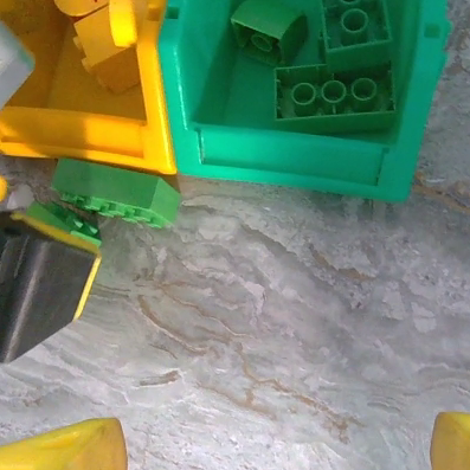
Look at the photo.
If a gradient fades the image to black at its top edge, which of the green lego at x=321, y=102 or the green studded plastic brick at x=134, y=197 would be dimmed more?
The green lego.

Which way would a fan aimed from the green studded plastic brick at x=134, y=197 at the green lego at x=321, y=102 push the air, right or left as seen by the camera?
Right.

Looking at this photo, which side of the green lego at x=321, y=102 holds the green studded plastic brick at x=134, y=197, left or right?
Left.

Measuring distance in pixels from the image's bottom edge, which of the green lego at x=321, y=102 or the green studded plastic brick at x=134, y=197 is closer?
The green studded plastic brick.

